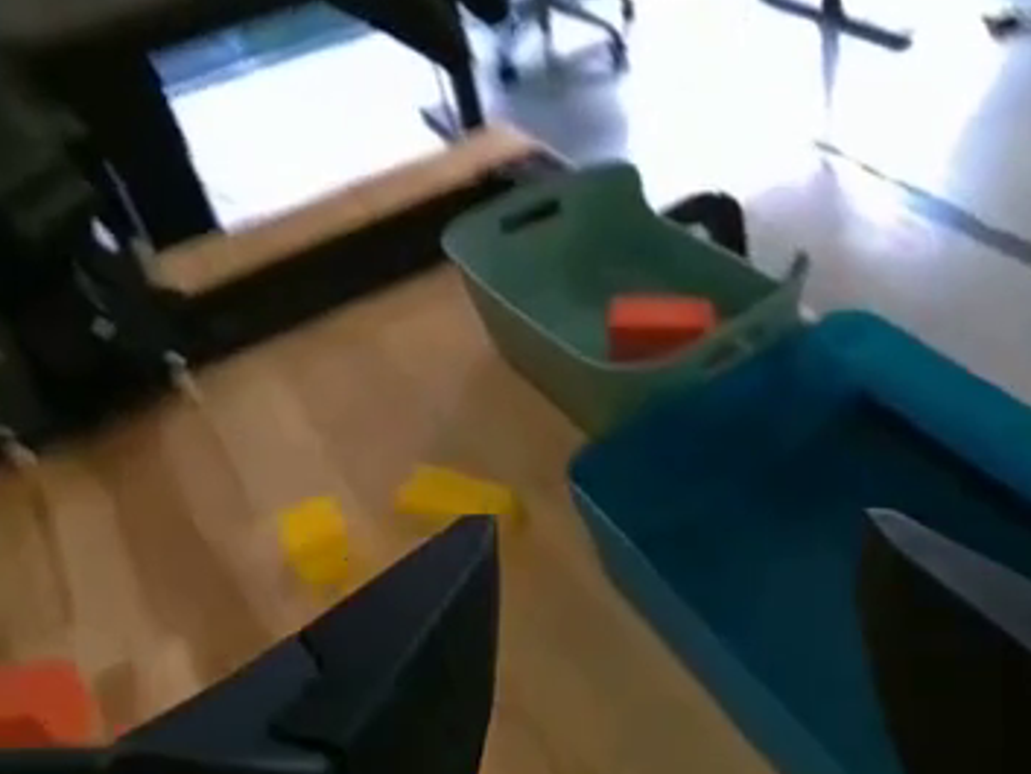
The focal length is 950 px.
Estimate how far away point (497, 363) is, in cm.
62.0
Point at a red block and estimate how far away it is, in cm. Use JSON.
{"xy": [18, 705], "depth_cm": 41.9}
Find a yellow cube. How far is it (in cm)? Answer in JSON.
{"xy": [311, 527], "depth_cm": 48.9}
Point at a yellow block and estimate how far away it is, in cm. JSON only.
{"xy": [442, 492], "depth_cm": 50.9}
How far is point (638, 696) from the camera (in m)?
0.418
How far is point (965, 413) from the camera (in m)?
0.456
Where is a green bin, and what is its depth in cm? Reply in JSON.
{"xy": [565, 243], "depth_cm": 67.8}
